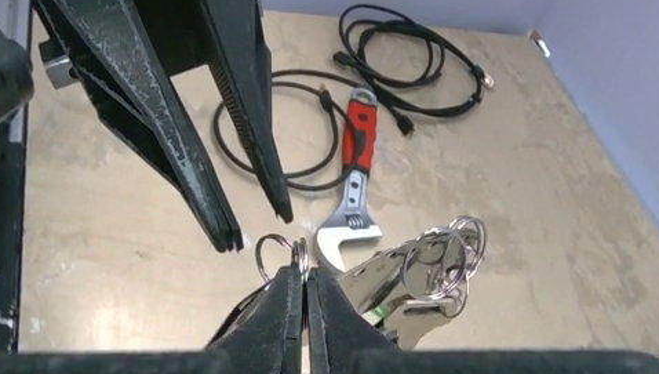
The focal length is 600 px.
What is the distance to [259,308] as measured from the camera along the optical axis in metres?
0.111

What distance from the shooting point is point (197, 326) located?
1.576 ft

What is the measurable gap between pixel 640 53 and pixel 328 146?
1.512ft

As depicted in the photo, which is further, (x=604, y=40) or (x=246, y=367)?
(x=604, y=40)

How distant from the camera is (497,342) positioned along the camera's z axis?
22.31 inches

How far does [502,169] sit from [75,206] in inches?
18.72

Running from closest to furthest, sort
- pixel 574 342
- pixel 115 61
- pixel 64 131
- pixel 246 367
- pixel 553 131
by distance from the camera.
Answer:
1. pixel 246 367
2. pixel 115 61
3. pixel 64 131
4. pixel 574 342
5. pixel 553 131

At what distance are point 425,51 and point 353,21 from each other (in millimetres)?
106

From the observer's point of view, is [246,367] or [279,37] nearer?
[246,367]

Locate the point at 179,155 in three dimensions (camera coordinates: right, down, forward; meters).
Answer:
(-0.040, -0.009, 0.158)

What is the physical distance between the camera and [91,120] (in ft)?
1.850

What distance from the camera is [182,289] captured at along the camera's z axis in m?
0.495

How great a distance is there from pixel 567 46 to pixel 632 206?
0.279 m

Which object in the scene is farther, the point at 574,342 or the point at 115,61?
the point at 574,342

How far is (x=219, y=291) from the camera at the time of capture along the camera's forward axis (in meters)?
0.504

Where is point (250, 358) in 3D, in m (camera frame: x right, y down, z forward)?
(-0.011, 0.024, 0.084)

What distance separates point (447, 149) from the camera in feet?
2.319

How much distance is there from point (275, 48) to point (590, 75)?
1.547 ft

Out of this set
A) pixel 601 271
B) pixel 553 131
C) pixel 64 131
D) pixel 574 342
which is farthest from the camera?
pixel 553 131

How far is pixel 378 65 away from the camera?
0.758 metres

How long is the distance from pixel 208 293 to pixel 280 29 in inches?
14.78

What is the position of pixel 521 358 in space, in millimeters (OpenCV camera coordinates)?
(11, 10, 35)

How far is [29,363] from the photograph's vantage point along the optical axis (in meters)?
0.034
